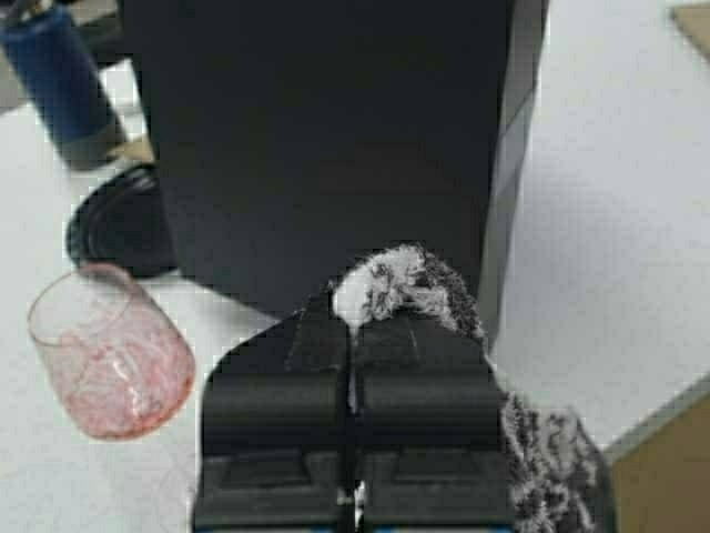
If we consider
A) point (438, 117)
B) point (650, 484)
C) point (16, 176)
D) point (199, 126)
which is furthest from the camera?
point (16, 176)

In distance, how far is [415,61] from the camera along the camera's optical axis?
368 millimetres

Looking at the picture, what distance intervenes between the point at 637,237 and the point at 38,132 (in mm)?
772

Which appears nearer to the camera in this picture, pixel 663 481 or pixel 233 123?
pixel 233 123

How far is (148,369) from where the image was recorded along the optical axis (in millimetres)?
408

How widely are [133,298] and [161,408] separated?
0.066 metres

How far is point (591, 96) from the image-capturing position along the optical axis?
0.805 metres

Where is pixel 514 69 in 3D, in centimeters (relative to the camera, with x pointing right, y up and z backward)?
(6.5, 9.4, -36.8)

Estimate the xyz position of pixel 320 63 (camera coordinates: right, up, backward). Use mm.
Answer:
(-38, 106, -402)

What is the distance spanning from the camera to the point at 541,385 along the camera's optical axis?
544mm

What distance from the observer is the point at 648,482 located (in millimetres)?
640

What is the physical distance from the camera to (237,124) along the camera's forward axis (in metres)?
0.469

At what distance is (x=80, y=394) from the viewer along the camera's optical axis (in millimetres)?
387

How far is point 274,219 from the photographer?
507 mm

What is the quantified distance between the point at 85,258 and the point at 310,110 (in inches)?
16.16

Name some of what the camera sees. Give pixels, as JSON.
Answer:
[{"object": "dark floral cloth", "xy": [394, 283]}]

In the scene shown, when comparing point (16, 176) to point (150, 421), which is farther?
point (16, 176)

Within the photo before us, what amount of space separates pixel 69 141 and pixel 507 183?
59.6 cm
